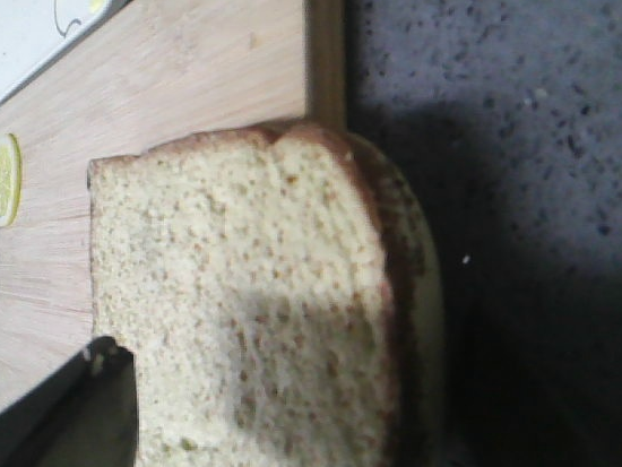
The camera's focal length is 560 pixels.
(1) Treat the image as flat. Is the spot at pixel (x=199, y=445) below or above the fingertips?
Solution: below
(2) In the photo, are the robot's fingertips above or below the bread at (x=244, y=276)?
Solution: below
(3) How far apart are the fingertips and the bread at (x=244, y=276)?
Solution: 3.1 centimetres
